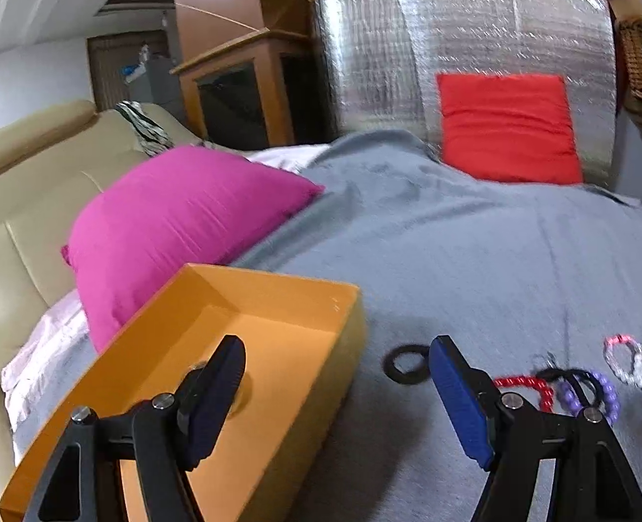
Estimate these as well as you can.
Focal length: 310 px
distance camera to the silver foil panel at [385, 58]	78 centimetres
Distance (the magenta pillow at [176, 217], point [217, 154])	17 centimetres
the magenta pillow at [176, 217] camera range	36 centimetres
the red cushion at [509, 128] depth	62 centimetres
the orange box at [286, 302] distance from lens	27 centimetres
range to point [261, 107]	84 centimetres
